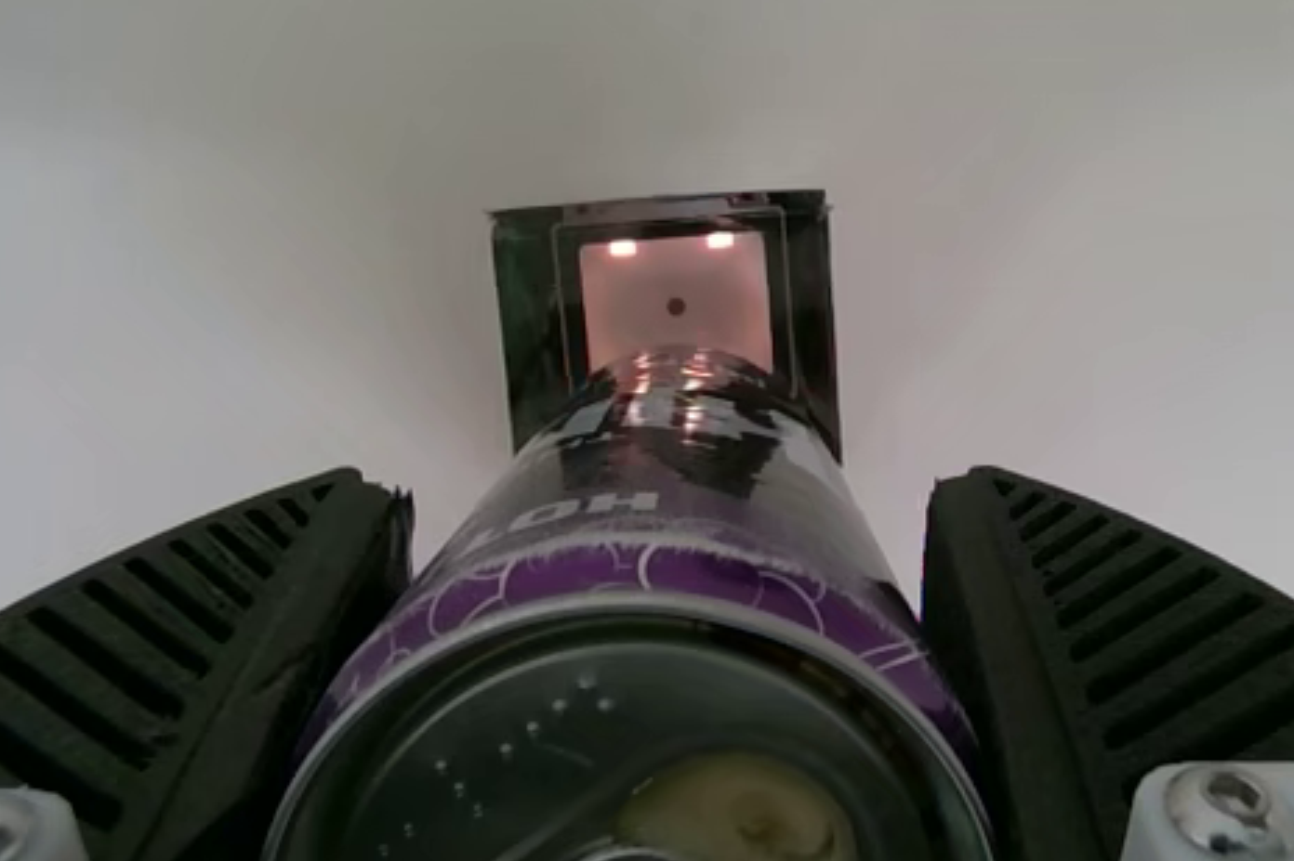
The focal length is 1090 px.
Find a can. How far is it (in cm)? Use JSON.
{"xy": [626, 817], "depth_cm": 8.5}
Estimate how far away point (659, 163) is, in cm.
22.5
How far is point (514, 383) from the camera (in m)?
0.23
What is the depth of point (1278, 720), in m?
0.08
